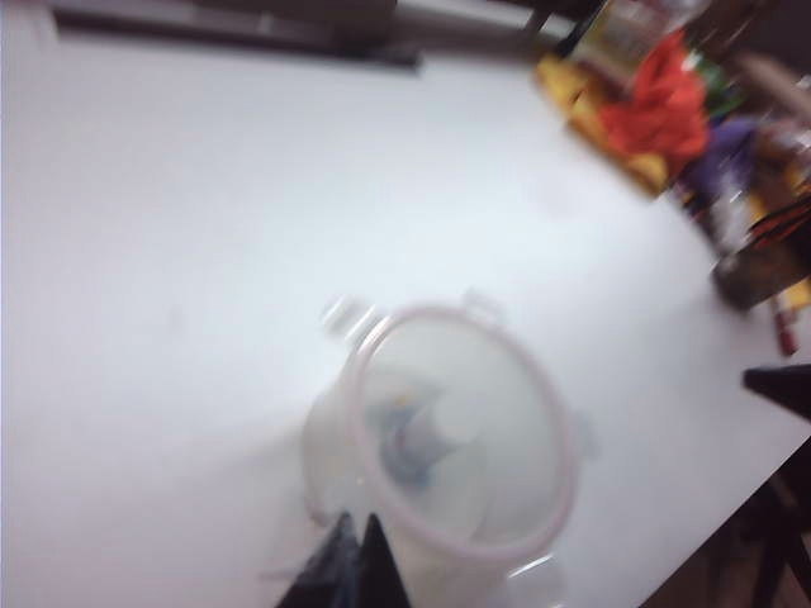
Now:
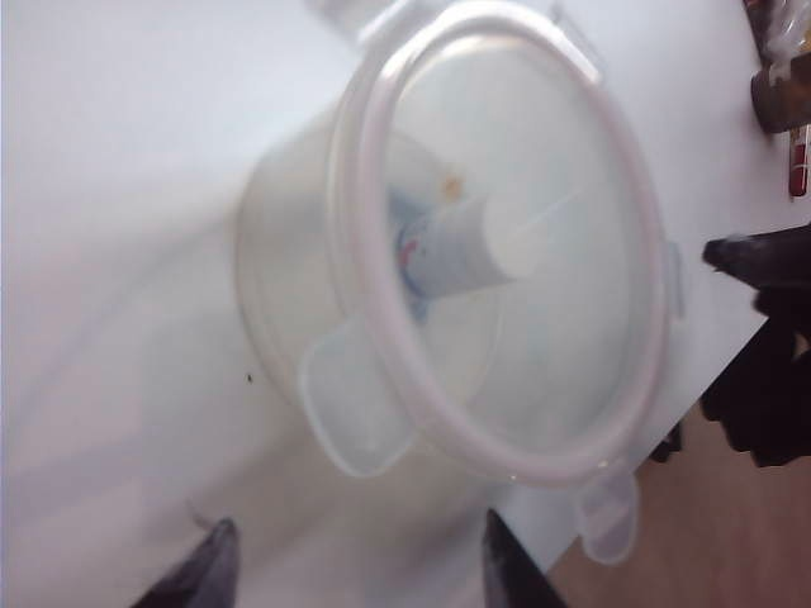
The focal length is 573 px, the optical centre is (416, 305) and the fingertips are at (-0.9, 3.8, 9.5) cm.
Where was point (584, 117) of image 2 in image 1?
[494, 346]
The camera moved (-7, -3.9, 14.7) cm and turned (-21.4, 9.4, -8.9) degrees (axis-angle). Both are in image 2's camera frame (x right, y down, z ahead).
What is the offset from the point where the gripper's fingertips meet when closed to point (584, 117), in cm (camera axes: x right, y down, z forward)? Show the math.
Same point in image 1: (494, 346)
Lens distortion: small
With the camera's turn undone = (494, 346) rotated by (21.4, -9.4, 8.9) degrees = (410, 132)
Shift in x = 410 − 584 = -174 px
Pixels from centre = 410 − 416 = -6 px
Depth = (focal length × move right − pixels from centre × move ahead) / shift = (573 × (-7) − (-6) × 14.7) / (-174) = (-4011 − (-88.2)) / (-174) = -3922.8 / (-174) = 22.5 cm
Right of the camera = (x − centre x) × depth / focal length = (584 − 416) × 22.5 / 573 = 6.6 cm
Down from the camera = (y − centre y) × depth / focal length = (117 − 305) × 22.5 / 573 = -7.4 cm
Offset = (right, down, depth) − fingertips = (6.6, -7.4, 22.5) − (-0.9, 3.8, 9.5) = (7.5, -11.2, 13.0) cm
Between the fingers? no
